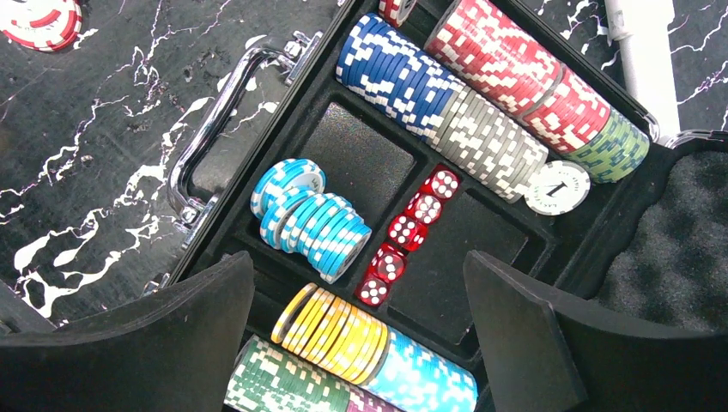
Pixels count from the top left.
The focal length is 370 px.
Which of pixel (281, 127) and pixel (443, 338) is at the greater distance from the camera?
pixel (443, 338)

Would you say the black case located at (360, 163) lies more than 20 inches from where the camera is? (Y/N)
N

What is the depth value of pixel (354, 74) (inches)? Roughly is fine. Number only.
8

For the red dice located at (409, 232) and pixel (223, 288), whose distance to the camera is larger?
red dice located at (409, 232)

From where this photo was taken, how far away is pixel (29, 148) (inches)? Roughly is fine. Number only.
8

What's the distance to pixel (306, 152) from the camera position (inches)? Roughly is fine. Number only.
9

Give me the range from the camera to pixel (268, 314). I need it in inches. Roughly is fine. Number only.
9

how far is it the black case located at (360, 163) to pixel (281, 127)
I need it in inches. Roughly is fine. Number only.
2

